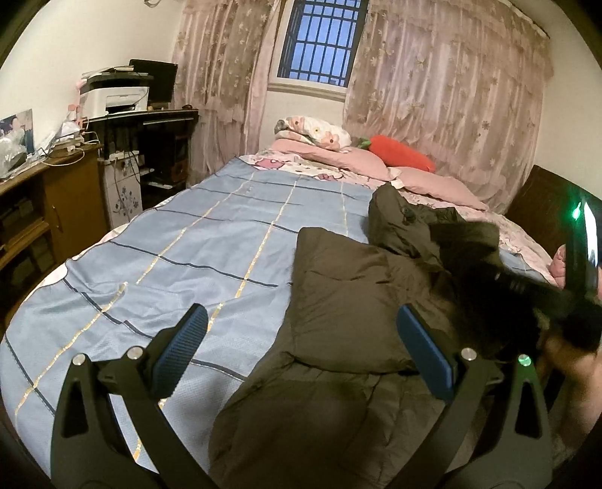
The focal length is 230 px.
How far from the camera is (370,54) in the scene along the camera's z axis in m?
1.10

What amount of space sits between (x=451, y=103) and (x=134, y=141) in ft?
6.96

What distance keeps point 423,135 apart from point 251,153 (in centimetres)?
123.3

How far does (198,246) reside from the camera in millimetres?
379

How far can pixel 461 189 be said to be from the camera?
1.21m

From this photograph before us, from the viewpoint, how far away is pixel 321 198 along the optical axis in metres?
0.69

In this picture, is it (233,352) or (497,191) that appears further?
(497,191)

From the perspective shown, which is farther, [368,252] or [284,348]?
[368,252]

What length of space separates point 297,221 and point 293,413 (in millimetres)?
419

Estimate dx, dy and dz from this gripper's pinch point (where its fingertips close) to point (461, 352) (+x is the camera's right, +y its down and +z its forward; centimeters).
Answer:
(5.9, 0.7, -6.8)

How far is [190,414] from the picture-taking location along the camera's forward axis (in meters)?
0.15

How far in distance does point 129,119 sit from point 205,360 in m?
1.31

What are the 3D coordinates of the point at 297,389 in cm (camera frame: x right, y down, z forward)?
(-0.3, 12.7, 16.8)

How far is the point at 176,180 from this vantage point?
1579 mm

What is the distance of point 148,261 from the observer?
31.6cm

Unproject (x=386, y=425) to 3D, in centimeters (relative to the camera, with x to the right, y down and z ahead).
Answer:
(7.6, 16.3, 14.4)

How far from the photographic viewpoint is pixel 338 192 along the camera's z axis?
29.95 inches

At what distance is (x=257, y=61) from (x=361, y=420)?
1.79 metres

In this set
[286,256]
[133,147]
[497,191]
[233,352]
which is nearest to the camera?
[233,352]

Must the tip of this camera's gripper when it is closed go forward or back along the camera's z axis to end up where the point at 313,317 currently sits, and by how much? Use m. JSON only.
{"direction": "forward", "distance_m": 0.100}

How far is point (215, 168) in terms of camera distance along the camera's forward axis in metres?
1.60

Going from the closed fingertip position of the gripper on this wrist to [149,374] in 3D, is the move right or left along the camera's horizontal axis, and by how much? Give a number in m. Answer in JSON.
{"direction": "left", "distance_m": 0.051}

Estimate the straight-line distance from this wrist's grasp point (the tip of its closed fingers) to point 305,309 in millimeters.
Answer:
118

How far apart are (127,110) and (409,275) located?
4.878 feet

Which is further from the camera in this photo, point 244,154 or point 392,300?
point 244,154

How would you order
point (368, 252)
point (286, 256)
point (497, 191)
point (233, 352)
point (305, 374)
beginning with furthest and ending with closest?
point (497, 191)
point (286, 256)
point (368, 252)
point (233, 352)
point (305, 374)

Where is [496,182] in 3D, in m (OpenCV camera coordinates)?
(1.522, -0.442, 1.288)
